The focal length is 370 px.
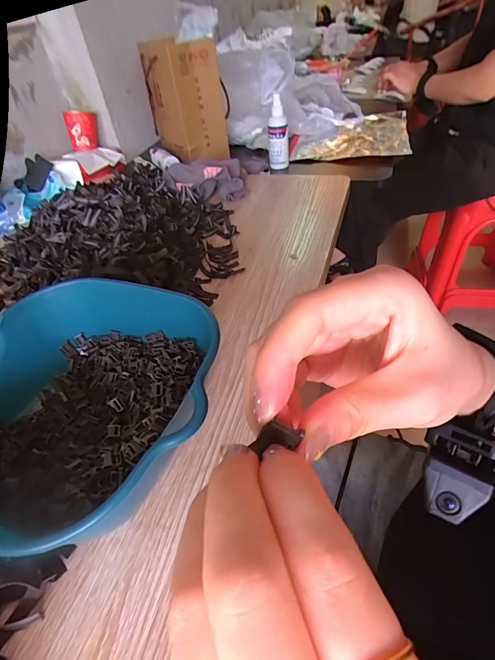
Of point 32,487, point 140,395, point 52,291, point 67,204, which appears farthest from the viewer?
point 67,204

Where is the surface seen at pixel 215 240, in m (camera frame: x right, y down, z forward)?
(-0.047, -0.131, 0.546)

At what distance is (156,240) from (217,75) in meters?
0.436

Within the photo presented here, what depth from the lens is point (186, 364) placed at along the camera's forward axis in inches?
12.43

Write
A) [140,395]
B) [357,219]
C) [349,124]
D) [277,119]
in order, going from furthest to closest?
[357,219] → [349,124] → [277,119] → [140,395]

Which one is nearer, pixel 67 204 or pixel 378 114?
pixel 67 204

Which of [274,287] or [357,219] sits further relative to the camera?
[357,219]

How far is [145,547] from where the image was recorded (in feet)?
0.853

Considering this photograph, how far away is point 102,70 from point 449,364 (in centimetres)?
93.9

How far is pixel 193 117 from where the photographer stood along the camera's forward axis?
2.441 ft

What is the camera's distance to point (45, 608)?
0.790ft

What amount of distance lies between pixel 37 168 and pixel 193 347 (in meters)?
0.659

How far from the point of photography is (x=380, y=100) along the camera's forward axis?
3.400 ft

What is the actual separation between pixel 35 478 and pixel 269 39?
1467 millimetres

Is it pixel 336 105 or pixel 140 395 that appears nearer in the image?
pixel 140 395

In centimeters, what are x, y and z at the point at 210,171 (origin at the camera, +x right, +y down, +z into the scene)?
(-6.3, -26.9, 63.0)

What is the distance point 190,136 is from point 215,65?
0.132m

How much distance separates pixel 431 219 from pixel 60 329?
1.538 m

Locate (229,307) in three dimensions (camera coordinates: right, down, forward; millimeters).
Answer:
(-22, -26, 437)

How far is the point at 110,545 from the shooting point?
265 millimetres

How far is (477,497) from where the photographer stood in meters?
0.188

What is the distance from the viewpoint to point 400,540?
0.267 m

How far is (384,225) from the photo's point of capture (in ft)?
4.167
